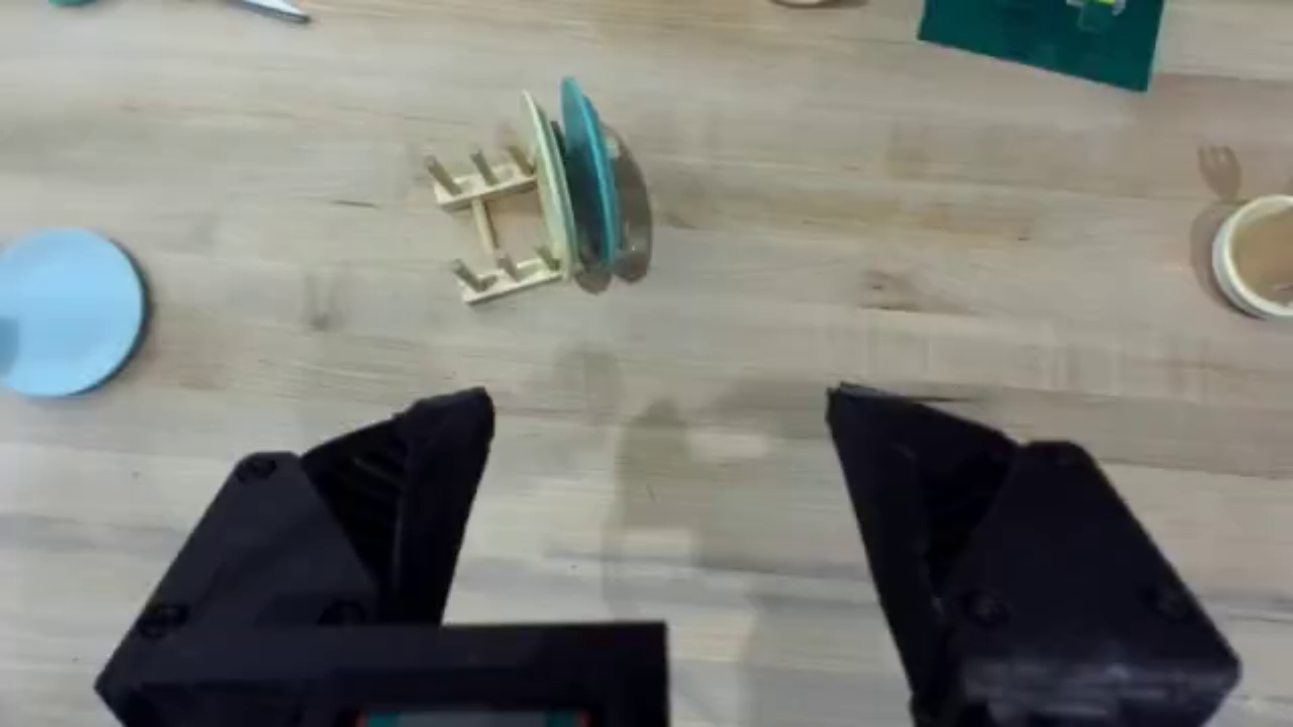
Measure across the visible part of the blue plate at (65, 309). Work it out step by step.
Real size ≈ 11.3 cm
Opposite edges: (75, 229), (75, 394)
Size in pixels = 394 - 229 = 165 px
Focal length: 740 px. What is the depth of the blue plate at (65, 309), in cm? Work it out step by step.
Distance from the camera = focal length * real size / size in pixels = 740 * 11.3 / 165 = 50.7 cm
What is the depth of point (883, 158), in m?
0.51
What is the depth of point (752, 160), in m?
0.51
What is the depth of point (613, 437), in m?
0.49
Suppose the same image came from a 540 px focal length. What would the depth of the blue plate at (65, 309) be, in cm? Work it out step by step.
Distance from the camera = focal length * real size / size in pixels = 540 * 11.3 / 165 = 37.0 cm
